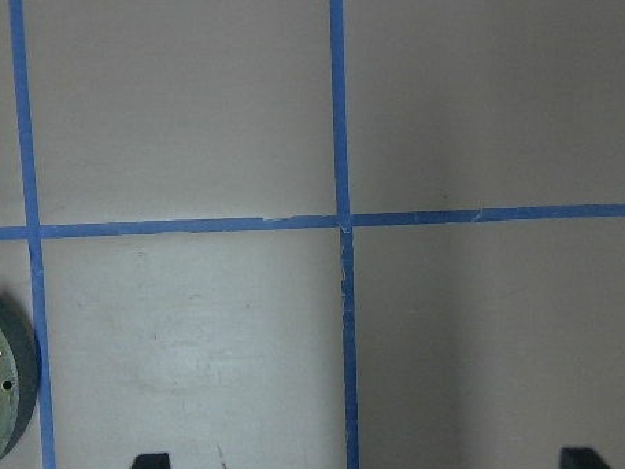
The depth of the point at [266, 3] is 19 in.
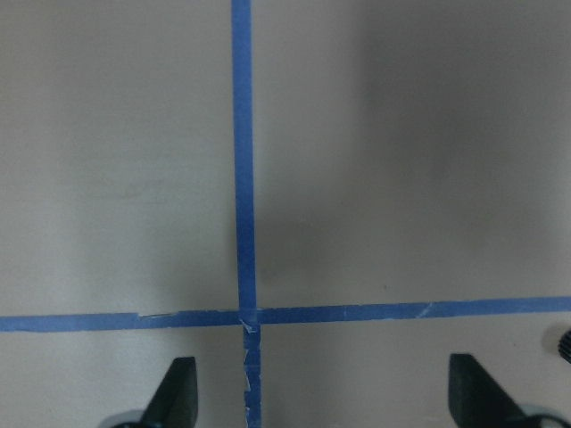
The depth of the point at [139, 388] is 10 in.
